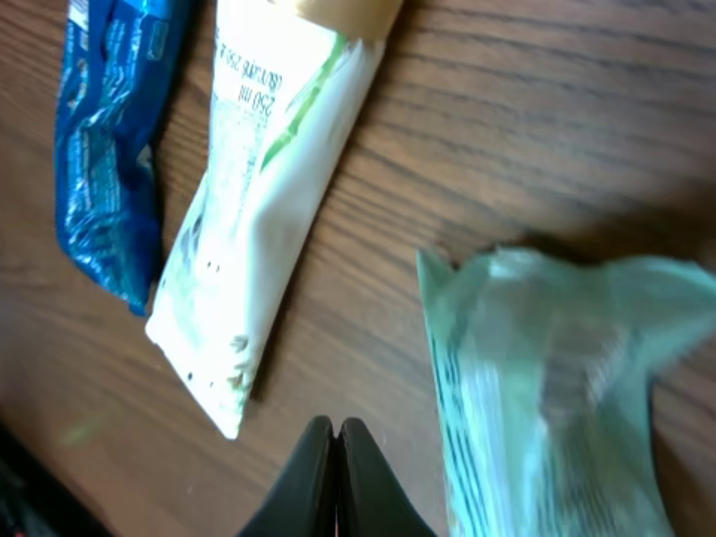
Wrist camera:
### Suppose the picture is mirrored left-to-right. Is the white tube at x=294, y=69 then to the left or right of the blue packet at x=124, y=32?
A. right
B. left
B

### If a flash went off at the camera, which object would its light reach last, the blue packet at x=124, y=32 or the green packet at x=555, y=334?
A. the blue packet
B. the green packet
A

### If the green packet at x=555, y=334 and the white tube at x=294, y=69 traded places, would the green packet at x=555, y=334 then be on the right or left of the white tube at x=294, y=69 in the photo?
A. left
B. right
A

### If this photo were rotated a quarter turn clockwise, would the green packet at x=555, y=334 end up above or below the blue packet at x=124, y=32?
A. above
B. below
B

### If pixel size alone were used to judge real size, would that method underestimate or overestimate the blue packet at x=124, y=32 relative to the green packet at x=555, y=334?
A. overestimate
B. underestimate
B

